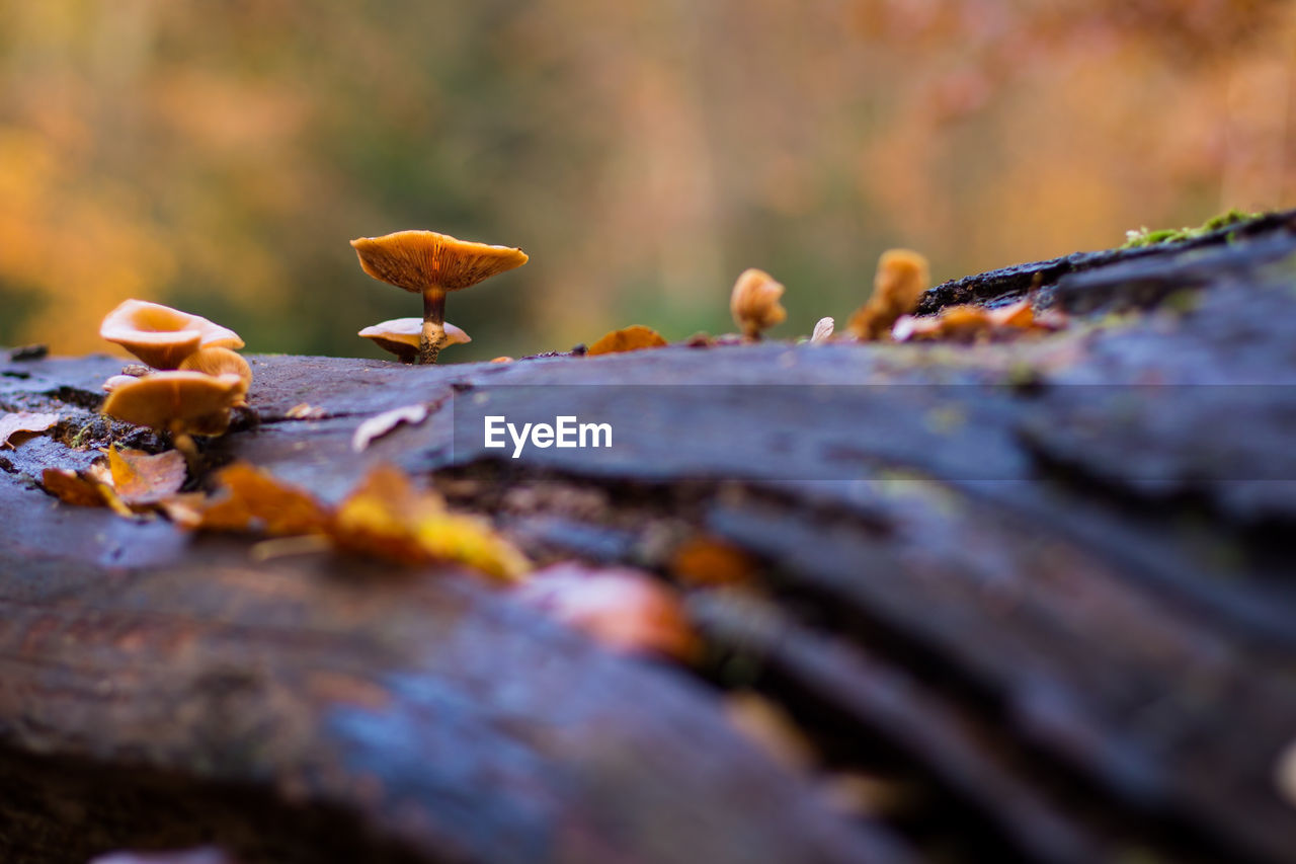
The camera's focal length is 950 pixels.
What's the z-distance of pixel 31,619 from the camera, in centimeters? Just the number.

22.0

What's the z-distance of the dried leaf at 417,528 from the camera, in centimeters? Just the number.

19.1

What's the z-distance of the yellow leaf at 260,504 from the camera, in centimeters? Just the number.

20.6

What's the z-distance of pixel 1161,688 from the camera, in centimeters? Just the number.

14.9

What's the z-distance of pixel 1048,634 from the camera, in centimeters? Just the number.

15.8

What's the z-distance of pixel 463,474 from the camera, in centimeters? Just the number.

23.6

